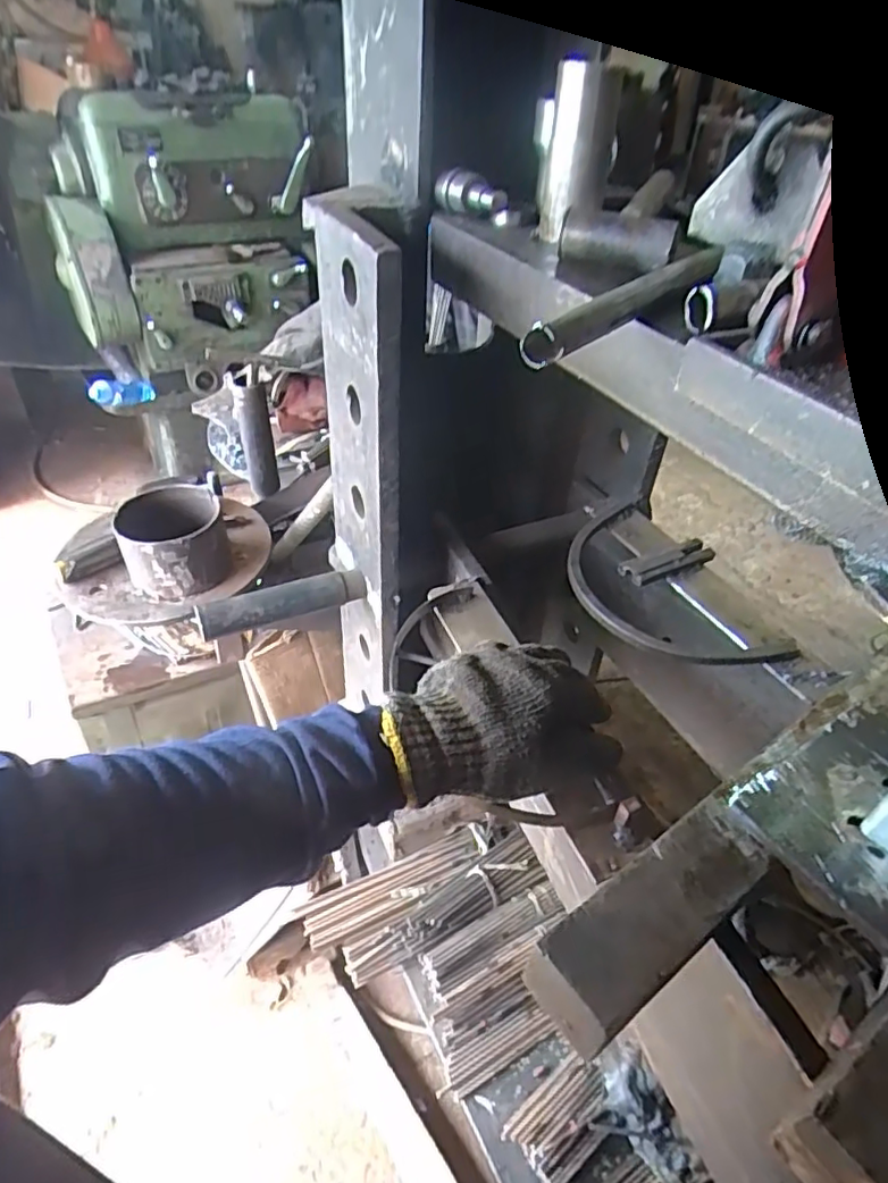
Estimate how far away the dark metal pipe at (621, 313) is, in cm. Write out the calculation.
Edges: (520, 356), (722, 255)
True size: about 11.4 cm
Apparent size = sqrt((722 - 520)^2 + (356 - 255)^2) = 226 px
Focal length: about 660 px
Distance from the camera = focal length * true size / apparent size = 660 * 11.4 / 226 = 33.3 cm
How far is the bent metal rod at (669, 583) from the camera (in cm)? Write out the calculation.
Edges: (588, 519), (801, 658)
True size: about 23.3 cm
Apparent size = sqrt((801 - 588)^2 + (658 - 519)^2) = 254 px
Distance from the camera = focal length * true size / apparent size = 660 * 23.3 / 254 = 60.5 cm
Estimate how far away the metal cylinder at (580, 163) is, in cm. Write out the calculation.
Edges: (588, 60), (556, 245)
True size: about 12.3 cm
Apparent size = sqrt((588 - 556)^2 + (245 - 60)^2) = 188 px
Distance from the camera = focal length * true size / apparent size = 660 * 12.3 / 188 = 43.2 cm
